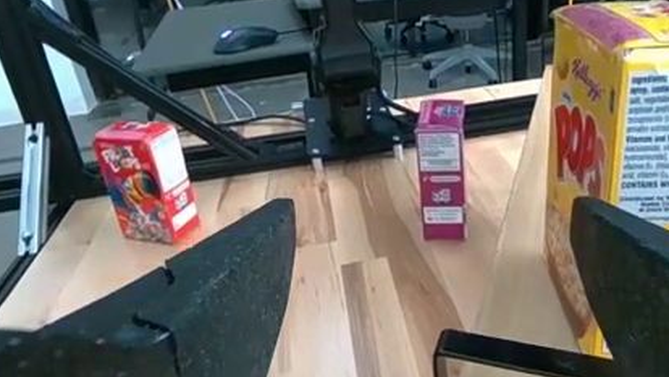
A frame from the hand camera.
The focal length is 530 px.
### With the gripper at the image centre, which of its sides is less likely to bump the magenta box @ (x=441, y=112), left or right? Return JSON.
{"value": "left"}

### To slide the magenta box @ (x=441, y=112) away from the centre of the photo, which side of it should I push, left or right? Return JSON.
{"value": "left"}

